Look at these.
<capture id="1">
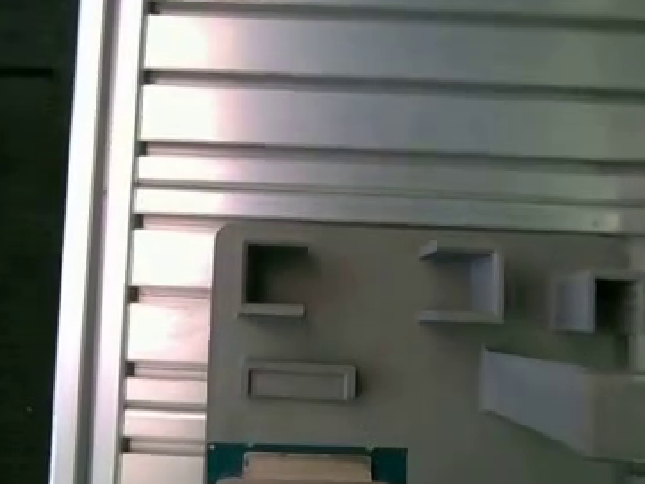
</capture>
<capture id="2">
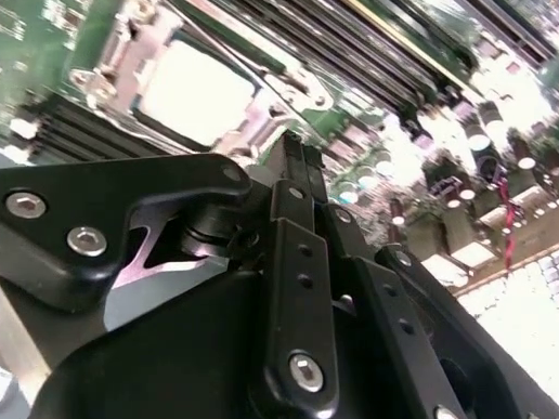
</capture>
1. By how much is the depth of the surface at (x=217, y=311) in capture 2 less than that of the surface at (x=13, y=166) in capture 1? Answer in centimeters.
112.1 centimetres.
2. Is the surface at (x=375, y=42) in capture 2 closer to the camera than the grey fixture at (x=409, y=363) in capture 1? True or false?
True.
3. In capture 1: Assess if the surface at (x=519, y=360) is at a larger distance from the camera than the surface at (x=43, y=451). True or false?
False.
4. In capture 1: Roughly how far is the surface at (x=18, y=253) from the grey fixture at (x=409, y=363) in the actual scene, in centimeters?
Approximately 98.9 centimetres.
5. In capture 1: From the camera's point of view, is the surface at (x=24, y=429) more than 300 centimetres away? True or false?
False.
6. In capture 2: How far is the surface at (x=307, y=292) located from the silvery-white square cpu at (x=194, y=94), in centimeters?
Approximately 12.7 centimetres.
